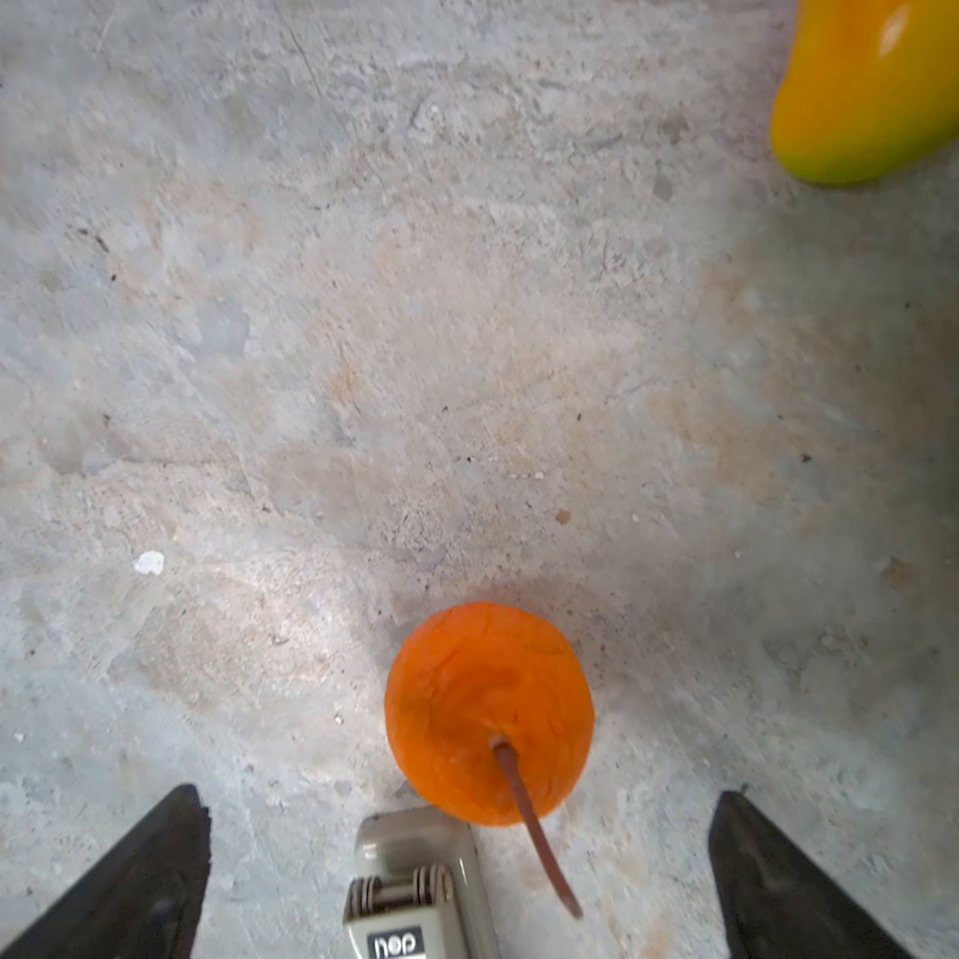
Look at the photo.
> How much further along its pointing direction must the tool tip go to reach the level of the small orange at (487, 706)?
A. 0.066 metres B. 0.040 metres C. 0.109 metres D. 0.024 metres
D
